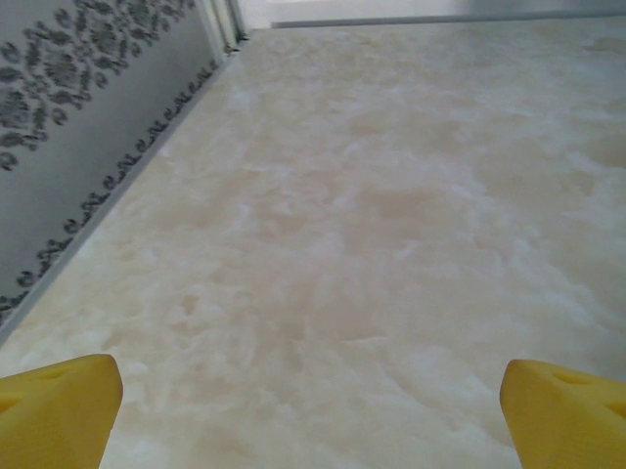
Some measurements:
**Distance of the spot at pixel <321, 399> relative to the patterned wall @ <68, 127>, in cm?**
32.1 centimetres

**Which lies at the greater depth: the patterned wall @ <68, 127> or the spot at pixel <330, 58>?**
The spot at pixel <330, 58>

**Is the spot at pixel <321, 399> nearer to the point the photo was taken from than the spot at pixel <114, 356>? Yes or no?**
Yes

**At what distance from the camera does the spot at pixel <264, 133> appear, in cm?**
33.3 centimetres

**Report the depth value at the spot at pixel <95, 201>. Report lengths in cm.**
37.5 centimetres

